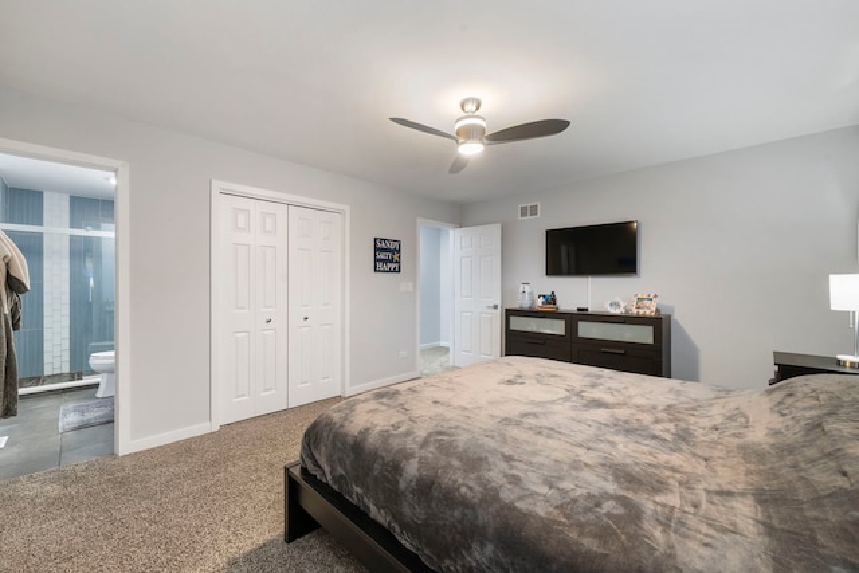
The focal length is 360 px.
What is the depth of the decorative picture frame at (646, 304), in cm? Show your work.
Edge pixels: (631, 304), (658, 304)
Actual size ≈ 27.1 cm
Apparent size = 658 − 631 = 27 px
Depth = focal length × actual size ÷ apparent size = 360 × 27.1 ÷ 27 = 361.3 cm
